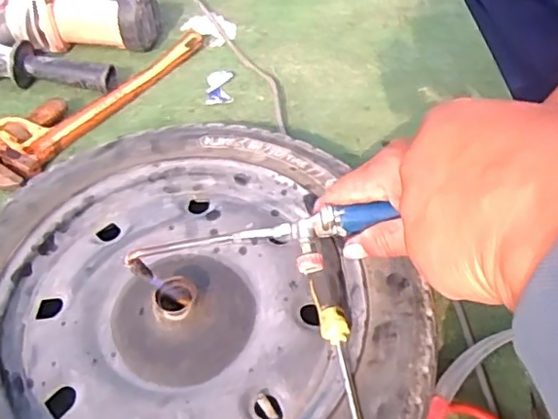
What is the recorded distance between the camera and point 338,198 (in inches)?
16.49

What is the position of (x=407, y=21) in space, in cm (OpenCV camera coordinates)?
(19.1, -27.8, 88.8)

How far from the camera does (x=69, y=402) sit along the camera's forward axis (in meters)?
0.494

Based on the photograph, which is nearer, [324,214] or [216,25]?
[324,214]

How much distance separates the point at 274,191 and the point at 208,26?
0.424m

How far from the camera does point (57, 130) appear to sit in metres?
0.734

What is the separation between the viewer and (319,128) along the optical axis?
758 mm

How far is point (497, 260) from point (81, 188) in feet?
1.529

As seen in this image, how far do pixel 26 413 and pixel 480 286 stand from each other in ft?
1.295

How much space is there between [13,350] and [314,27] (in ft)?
2.078

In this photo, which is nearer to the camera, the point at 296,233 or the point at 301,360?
the point at 296,233

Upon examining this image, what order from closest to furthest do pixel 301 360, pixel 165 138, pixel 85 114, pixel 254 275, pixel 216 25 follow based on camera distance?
pixel 301 360 → pixel 254 275 → pixel 165 138 → pixel 85 114 → pixel 216 25

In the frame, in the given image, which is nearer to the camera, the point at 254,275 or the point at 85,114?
the point at 254,275

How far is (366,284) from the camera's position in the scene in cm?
51.2

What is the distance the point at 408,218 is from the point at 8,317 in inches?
15.94

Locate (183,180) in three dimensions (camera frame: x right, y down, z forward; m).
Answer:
(-0.099, -0.030, 0.625)

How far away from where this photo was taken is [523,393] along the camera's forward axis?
1.757 feet

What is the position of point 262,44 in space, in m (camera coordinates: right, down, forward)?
(-0.025, -0.248, 0.900)

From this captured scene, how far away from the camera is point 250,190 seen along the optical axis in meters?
0.612

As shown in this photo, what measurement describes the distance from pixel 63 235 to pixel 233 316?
19.5 centimetres

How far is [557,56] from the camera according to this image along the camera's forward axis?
1.531ft

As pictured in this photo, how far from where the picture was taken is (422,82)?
820mm

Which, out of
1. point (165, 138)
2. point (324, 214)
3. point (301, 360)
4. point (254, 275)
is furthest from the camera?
point (165, 138)
